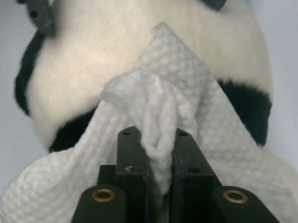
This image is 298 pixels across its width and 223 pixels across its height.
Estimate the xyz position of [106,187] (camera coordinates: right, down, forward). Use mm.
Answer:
(-11, 19, 71)

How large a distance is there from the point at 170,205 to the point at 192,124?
0.105 ft

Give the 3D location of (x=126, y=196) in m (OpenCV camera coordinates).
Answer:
(-0.006, 0.022, 0.074)

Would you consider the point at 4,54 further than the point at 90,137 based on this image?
Yes

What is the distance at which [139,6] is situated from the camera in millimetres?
133

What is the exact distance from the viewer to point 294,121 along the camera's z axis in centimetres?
25.8

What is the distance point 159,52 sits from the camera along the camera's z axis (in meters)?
0.109

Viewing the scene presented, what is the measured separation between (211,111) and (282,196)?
40 millimetres

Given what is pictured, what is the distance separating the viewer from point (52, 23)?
5.17 inches

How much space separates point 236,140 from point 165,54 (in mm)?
45

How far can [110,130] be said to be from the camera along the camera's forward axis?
0.103 meters

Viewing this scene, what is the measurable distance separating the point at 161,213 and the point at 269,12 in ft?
0.960

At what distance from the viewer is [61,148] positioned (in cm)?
13.7

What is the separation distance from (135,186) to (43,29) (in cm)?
9.3

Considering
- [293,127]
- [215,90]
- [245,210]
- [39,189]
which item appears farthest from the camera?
[293,127]

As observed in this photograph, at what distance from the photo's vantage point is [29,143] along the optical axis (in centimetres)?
24.0

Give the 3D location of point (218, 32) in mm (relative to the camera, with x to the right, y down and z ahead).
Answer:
(33, -38, 144)

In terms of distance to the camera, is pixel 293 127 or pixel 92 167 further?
pixel 293 127

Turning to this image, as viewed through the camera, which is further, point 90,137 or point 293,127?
point 293,127

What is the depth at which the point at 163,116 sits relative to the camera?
10.0cm

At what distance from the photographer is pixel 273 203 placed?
0.098 metres

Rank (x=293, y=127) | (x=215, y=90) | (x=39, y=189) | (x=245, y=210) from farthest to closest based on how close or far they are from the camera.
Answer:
(x=293, y=127) → (x=215, y=90) → (x=39, y=189) → (x=245, y=210)
